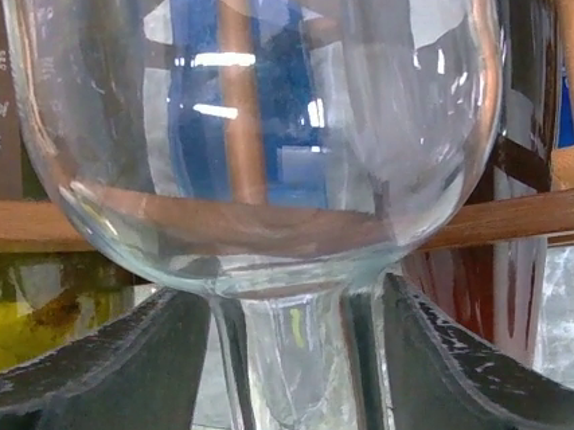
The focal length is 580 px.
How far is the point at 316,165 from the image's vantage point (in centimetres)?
9.3

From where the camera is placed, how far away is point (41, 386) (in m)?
0.076

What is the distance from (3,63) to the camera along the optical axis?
0.155 metres

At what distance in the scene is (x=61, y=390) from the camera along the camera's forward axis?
73 mm

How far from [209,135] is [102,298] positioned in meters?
0.101

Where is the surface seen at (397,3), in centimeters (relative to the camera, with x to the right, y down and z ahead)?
(1.7, -3.3, 9.0)

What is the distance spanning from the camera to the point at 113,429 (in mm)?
79

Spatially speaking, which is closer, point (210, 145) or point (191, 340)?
point (210, 145)

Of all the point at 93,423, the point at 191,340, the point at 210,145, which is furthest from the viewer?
the point at 191,340

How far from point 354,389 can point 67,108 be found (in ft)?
0.243

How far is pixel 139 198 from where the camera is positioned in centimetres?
9.9

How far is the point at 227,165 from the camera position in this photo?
0.304 ft

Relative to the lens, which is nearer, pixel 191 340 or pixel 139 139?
pixel 139 139

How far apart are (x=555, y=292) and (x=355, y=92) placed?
0.303 metres

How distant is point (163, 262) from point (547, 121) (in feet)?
0.462

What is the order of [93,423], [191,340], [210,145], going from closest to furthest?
1. [93,423]
2. [210,145]
3. [191,340]

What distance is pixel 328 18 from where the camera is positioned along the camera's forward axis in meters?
0.087

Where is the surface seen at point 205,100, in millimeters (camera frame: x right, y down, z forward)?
(-12, -18, 90)

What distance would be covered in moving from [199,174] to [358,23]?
3.4cm

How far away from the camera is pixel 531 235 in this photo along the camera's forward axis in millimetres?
123

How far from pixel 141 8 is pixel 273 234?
40mm

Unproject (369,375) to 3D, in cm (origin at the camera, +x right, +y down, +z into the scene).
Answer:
(1.7, 3.2, 11.7)

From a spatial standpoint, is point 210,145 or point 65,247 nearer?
point 210,145
